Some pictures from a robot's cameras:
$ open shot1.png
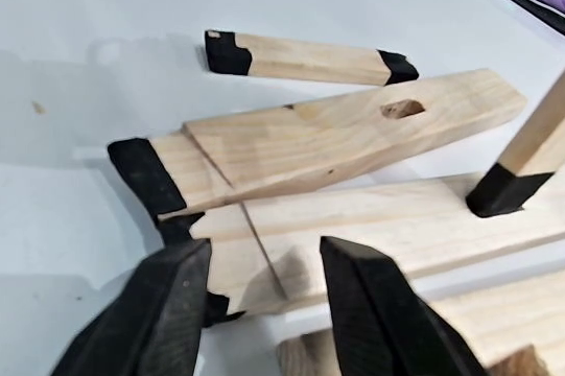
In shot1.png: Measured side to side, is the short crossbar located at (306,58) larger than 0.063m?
nope
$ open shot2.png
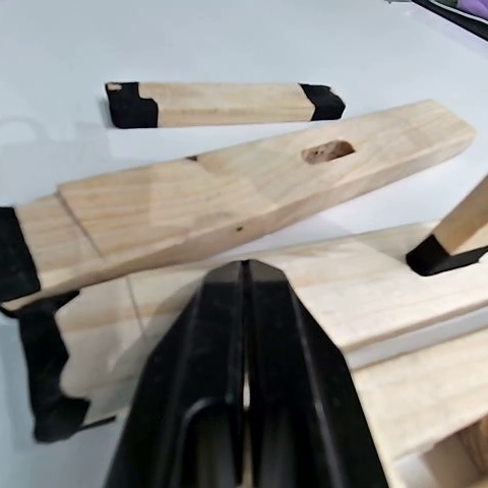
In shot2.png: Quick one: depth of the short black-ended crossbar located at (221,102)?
0.168m
